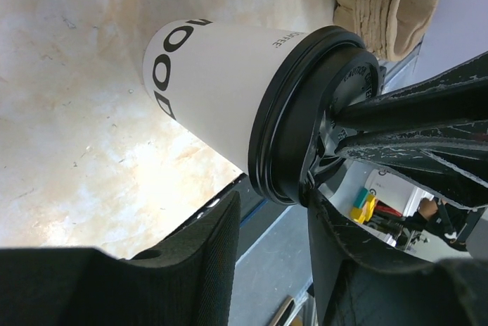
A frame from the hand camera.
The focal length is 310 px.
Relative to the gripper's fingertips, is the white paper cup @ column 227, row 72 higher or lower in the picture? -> Higher
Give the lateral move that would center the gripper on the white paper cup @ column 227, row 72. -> Left 2.0 cm
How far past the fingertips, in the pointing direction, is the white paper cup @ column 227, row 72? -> 3.2 cm
